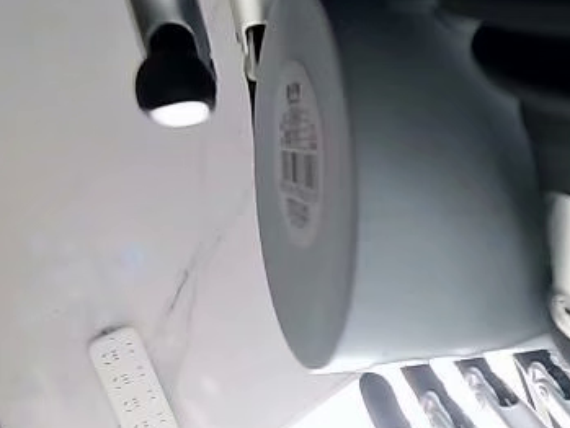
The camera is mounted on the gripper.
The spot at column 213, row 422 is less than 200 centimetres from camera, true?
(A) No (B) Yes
B
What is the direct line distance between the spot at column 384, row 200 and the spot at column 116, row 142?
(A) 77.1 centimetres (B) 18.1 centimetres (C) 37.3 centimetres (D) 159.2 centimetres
A
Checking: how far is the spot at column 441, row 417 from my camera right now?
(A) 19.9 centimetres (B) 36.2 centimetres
A
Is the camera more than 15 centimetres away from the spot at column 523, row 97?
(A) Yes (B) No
B
